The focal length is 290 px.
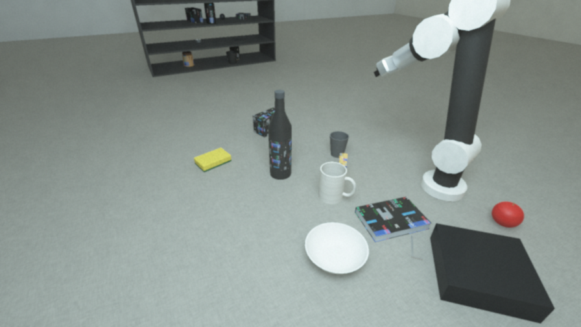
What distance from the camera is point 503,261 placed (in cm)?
65.5

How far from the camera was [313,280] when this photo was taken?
2.218 feet

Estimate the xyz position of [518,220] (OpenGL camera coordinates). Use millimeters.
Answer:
(615, -153, -779)

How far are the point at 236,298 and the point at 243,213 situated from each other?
26.5cm

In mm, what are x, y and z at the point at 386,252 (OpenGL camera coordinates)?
(247, -229, -746)

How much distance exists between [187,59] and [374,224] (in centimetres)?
179.3

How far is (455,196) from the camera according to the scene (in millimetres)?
893

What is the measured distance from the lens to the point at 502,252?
67.5cm

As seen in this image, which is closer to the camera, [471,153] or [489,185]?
[471,153]

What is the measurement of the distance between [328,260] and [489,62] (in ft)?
7.737

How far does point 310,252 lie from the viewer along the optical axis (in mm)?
711

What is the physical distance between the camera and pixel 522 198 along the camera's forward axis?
36.42 inches

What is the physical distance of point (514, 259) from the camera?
25.92 inches

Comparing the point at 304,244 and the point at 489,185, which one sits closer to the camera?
the point at 304,244

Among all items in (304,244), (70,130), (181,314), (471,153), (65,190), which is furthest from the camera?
(70,130)

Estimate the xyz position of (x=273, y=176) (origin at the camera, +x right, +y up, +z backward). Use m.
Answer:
(-0.057, -0.046, -0.996)

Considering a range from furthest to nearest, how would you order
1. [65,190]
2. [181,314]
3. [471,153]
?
[65,190] > [471,153] > [181,314]

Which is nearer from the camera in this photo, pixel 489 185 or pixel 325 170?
pixel 325 170

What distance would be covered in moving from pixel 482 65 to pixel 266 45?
6.016 ft

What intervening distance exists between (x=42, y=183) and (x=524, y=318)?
1394mm

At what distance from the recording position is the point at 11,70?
1995 millimetres

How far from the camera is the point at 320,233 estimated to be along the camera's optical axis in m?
0.763

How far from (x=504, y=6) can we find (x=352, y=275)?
730 mm
